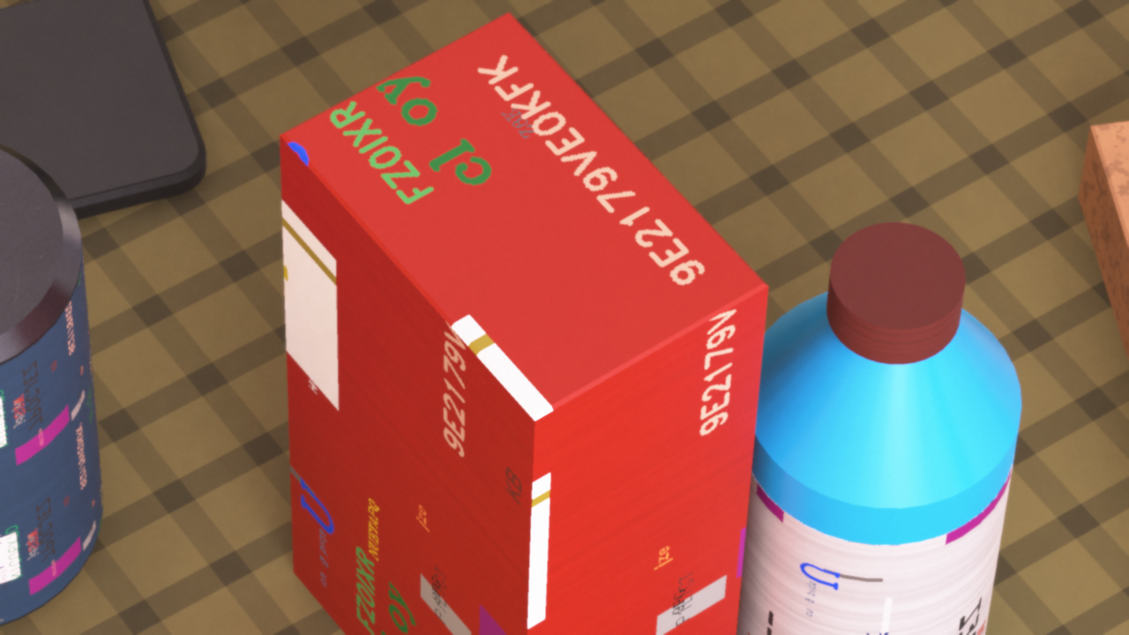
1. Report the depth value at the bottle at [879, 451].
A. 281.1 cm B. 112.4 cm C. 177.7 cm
B.
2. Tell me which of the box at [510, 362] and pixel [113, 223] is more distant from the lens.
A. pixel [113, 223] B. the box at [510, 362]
A.
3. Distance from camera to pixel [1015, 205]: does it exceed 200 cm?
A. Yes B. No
B.
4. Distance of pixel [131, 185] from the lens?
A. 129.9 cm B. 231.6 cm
A.
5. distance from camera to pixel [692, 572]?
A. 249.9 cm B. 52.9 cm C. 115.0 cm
C.
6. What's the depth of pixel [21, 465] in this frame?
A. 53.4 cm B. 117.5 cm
B.
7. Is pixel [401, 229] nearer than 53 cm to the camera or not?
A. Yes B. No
B.
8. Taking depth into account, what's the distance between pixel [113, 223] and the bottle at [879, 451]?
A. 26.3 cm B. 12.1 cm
A.
